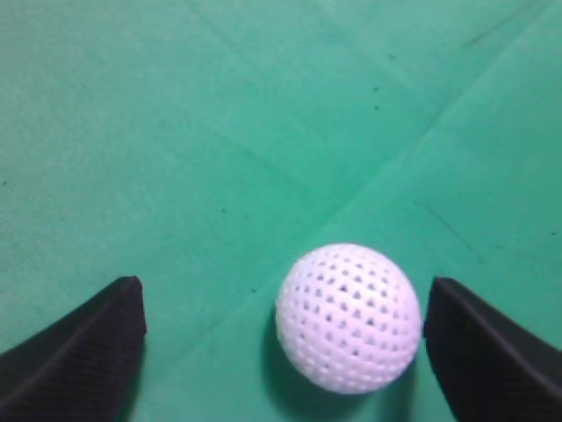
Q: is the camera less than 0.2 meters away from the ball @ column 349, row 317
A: Yes.
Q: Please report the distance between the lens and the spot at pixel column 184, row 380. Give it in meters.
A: 0.143 meters.
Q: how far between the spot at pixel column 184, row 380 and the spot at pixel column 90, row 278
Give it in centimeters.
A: 4.5 centimeters.
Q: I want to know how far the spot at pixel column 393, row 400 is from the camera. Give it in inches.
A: 5.9 inches.
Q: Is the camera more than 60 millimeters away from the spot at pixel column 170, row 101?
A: Yes.
